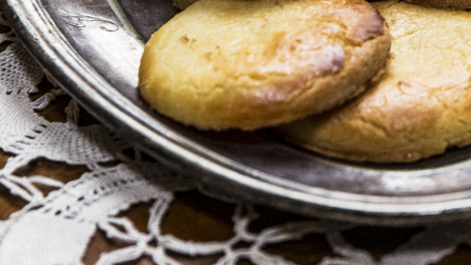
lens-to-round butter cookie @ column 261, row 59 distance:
68.6 centimetres
